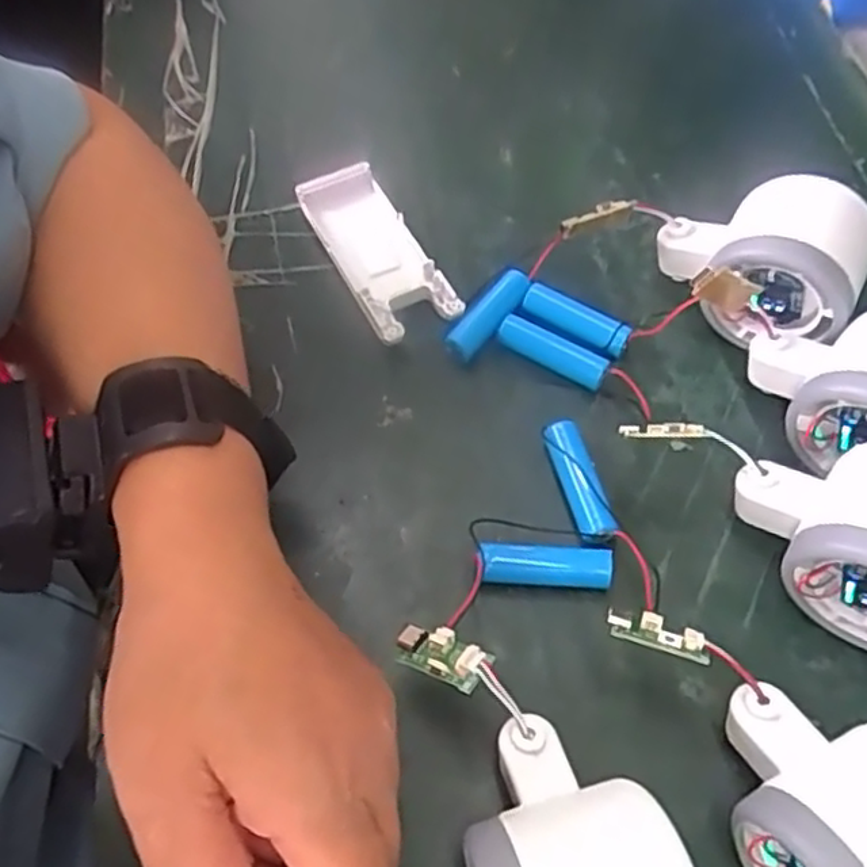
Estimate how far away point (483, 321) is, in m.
0.357
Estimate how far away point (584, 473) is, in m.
0.313
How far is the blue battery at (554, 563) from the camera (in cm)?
30.7
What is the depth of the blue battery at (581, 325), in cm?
36.1
